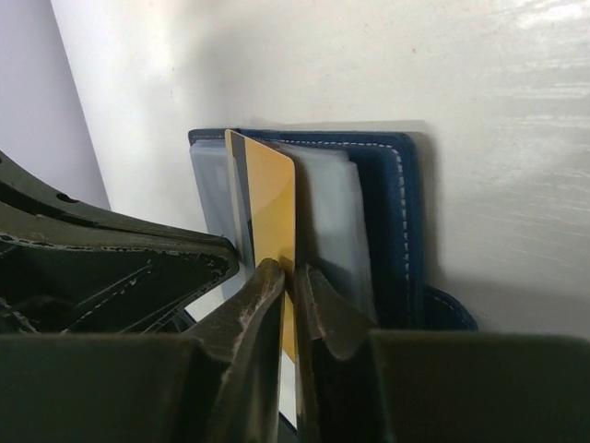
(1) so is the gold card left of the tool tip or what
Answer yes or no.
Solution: yes
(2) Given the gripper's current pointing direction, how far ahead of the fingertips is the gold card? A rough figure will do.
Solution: 3 centimetres
